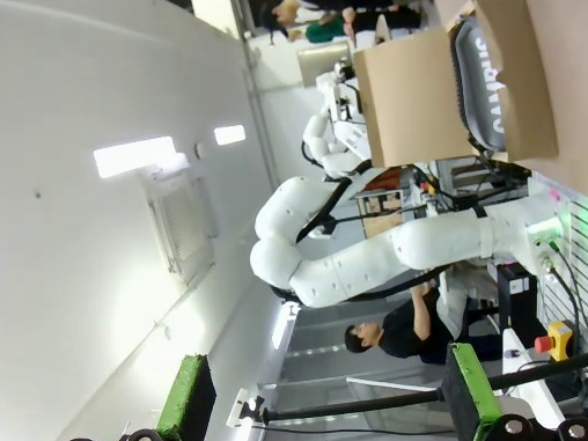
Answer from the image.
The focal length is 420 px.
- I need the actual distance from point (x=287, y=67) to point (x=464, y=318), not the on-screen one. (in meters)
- About 4.62 metres
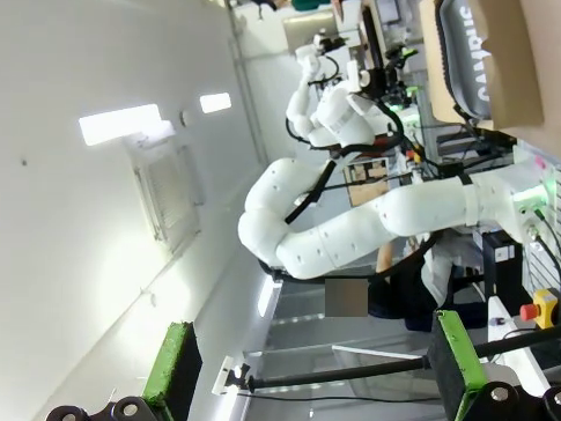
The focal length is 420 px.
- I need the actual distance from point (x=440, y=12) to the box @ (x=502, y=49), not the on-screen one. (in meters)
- About 0.13 metres
